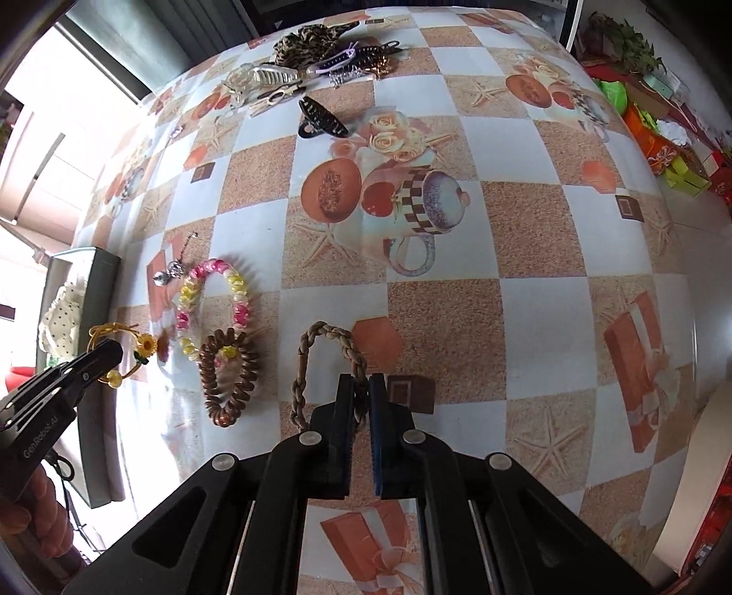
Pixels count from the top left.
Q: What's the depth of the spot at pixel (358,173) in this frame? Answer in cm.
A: 17.3 cm.
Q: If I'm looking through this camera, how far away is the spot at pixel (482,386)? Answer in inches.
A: 5.3 in.
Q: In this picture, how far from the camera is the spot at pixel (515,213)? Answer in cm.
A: 14.7 cm.
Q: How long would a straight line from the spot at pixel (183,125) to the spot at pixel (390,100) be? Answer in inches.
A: 10.1 in.
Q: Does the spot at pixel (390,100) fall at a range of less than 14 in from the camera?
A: Yes.
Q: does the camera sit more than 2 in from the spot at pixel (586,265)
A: Yes.
